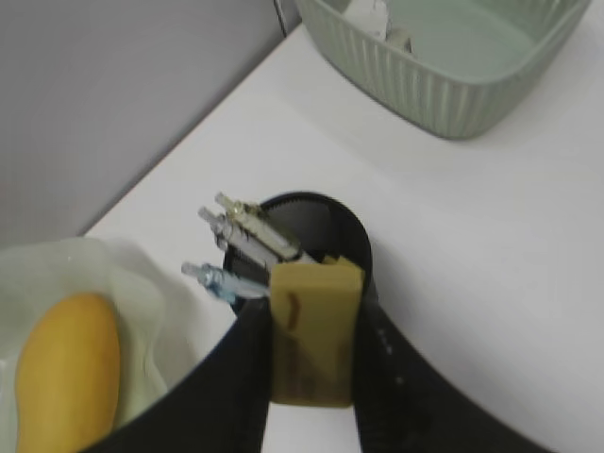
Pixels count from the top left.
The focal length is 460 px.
Tell me how much more distant the point at (192, 94) is than the point at (585, 373). Use a full sentence.
=> Seen from the camera, the point at (192, 94) lies further off than the point at (585, 373) by about 12.4 centimeters.
Tell me the distance between the camera and the point at (227, 353). Use a full sentence.
=> Seen from the camera, the point at (227, 353) lies at a depth of 9.0 centimeters.
What's the camera depth reading for the point at (442, 237)? Use a full sentence.
=> In this image, the depth of the point at (442, 237) is roughly 33.8 centimeters.
Need depth of the point at (511, 21) from the camera. Use a full sentence.
=> The camera sees the point at (511, 21) at a depth of 39.9 centimeters.
Camera-to-point at (96, 111) range? Use a full sentence.
=> From the viewpoint of this photo, the point at (96, 111) is 34.6 centimeters away.
What's the range from the camera to the point at (21, 180)? Use a full sentence.
=> The image puts the point at (21, 180) at a depth of 32.9 centimeters.
Please estimate how far the point at (442, 237) lies from the point at (21, 180). Use a full sentence.
=> From the point at (442, 237) to the point at (21, 180) it is 30.2 centimeters.
